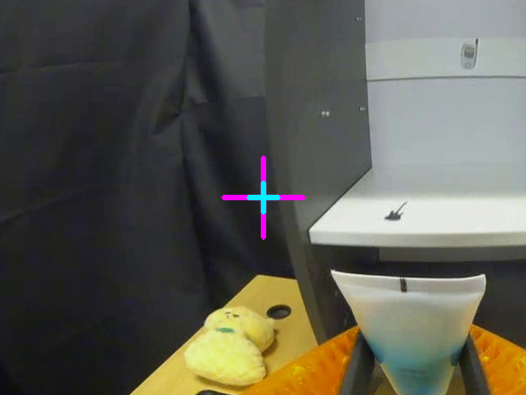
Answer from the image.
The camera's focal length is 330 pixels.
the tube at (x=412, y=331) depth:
9.3 centimeters
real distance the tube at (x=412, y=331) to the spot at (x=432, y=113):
43.9 centimeters
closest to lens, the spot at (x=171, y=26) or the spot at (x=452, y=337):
the spot at (x=452, y=337)
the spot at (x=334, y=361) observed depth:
10.8 centimeters
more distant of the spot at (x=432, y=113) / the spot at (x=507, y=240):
the spot at (x=432, y=113)
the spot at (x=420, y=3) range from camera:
39.1 centimeters
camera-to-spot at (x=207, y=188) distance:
95.1 centimeters
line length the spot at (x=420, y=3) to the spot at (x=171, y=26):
81.8 centimeters
